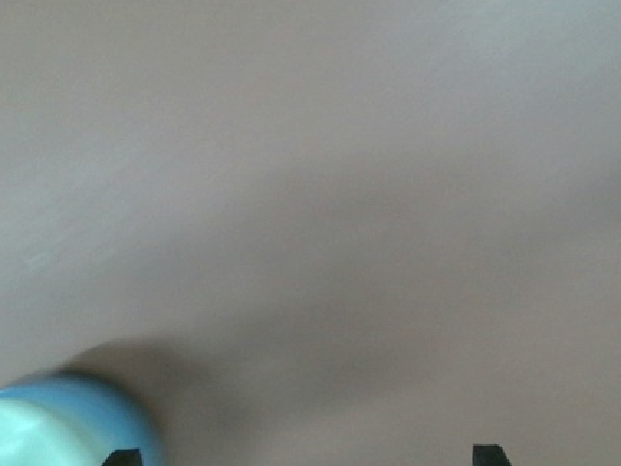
Next, the distance between the spot at x=362, y=452 and the spot at x=440, y=250. Give it in centimeters. Reply in plain English.
Answer: Somewhere around 14.2 centimetres.
Is the spot at x=440, y=250 less than 21 centimetres away from where the picture was taken? Reply YES or NO.
Answer: NO
Which would the camera see as farther away: the spot at x=114, y=410 or the spot at x=420, y=170? Reply in plain English.
Answer: The spot at x=114, y=410 is the more distant one.
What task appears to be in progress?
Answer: The gripper appears to be moving over a plain surface, but the specific task cannot be determined.
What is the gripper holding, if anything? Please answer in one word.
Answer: Nothing
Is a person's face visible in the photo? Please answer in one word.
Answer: No
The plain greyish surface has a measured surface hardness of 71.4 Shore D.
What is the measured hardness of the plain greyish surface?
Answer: The measured hardness of the plain greyish surface is 71.4 Shore D.
